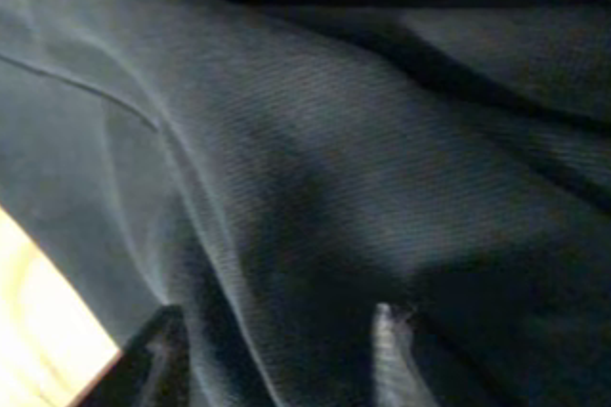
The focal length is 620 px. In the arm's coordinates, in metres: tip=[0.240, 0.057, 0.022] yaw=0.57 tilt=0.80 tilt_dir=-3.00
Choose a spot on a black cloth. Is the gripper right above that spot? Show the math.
Black cloth: pixel (476, 167)
Spot straight below the gripper: (324, 329)
Offset right in the picture ≈ 0.021 m
Offset up in the picture ≈ 0.028 m
Picture right, in the arm's axes = (cos(yaw), sin(yaw)) = (cos(0.57), sin(0.57)) = (0.842, 0.540)
Picture up, in the arm's axes = (-sin(yaw), cos(yaw)) = (-0.540, 0.842)
Move = offset right × picture right + offset up × picture up = 0.021 × (0.842, 0.540) + 0.028 × (-0.540, 0.842) = (0.003, 0.035) m
New position = tip + move = (0.240, 0.057) + (0.003, 0.035) = (0.243, 0.092) m
Distance to move = √(0.003² + 0.035²) = 0.035 m
Lined up (within 0.02 m)? 0.035 ≥ 0.02, so no
